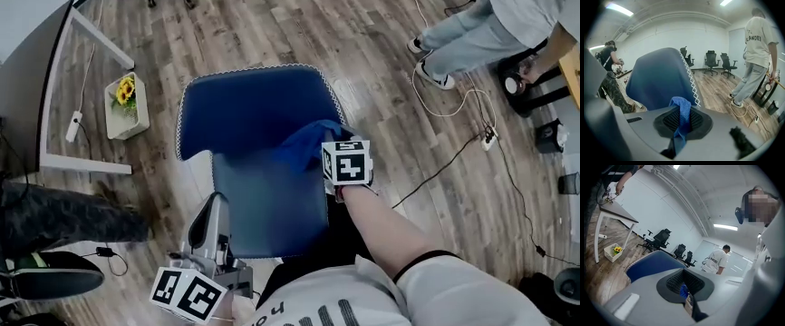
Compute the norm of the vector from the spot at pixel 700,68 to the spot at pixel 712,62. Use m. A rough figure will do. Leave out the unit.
0.7
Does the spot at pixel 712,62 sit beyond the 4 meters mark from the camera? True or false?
False.
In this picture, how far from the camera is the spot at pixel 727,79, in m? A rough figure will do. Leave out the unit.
1.4
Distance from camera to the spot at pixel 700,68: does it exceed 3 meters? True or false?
False.
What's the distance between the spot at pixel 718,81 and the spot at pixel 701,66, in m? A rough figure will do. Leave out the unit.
1.3
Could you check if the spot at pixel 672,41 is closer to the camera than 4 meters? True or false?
True.
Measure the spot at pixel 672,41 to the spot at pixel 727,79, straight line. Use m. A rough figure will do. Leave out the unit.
2.9
